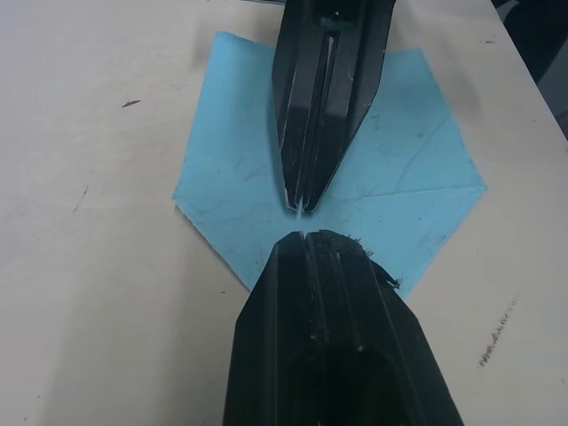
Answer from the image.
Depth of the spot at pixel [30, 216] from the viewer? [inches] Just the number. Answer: 5
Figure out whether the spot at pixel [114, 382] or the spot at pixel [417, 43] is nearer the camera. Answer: spot at pixel [114, 382]
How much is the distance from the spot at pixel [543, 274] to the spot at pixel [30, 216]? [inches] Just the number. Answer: 7
